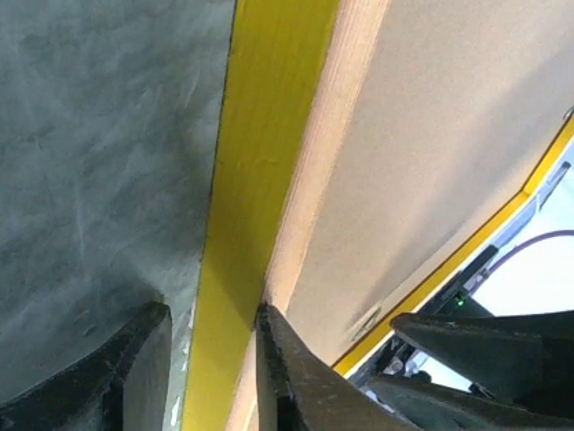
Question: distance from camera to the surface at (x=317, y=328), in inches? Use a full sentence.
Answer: The z-distance from the camera to the surface at (x=317, y=328) is 9.5in.

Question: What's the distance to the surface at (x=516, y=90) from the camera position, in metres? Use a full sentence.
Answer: The camera sees the surface at (x=516, y=90) at a depth of 0.254m.

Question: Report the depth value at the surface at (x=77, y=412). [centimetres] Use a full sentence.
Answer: Seen from the camera, the surface at (x=77, y=412) lies at a depth of 7.6cm.

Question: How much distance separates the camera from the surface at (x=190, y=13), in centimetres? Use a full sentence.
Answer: The surface at (x=190, y=13) sits 9.3cm from the camera.

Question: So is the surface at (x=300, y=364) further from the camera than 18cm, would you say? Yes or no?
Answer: no

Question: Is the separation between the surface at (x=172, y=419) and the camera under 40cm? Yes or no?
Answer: yes

